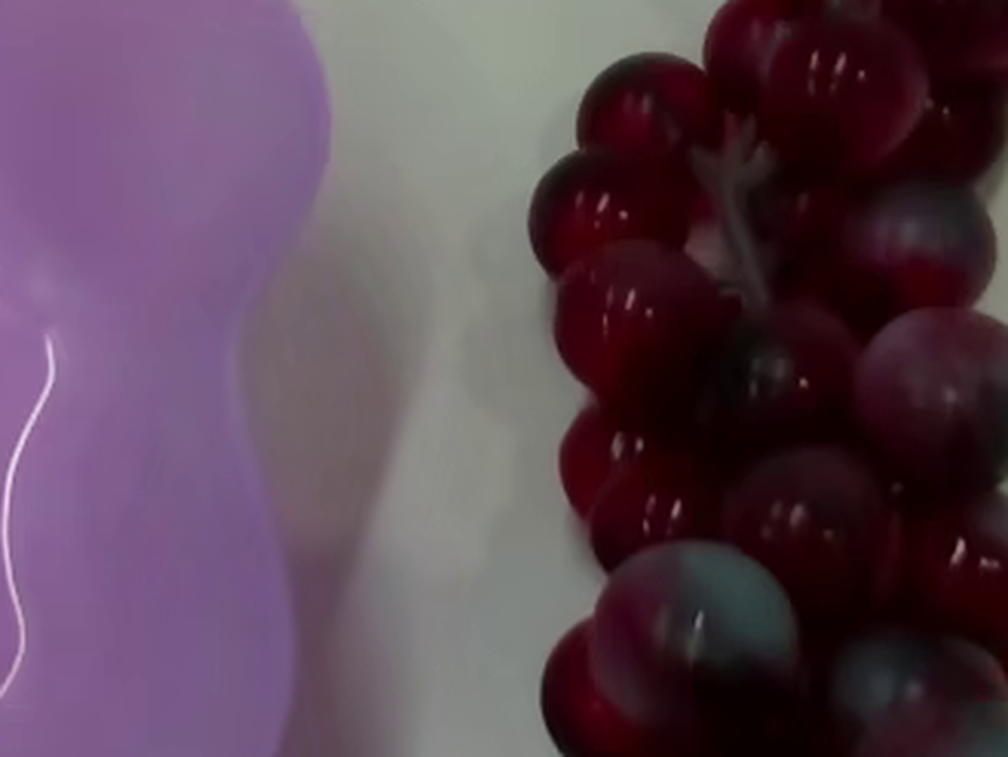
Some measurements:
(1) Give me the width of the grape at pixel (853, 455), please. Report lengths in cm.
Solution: Maybe 1.6cm.
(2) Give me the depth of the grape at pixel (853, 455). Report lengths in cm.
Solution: Approximately 19.0cm.
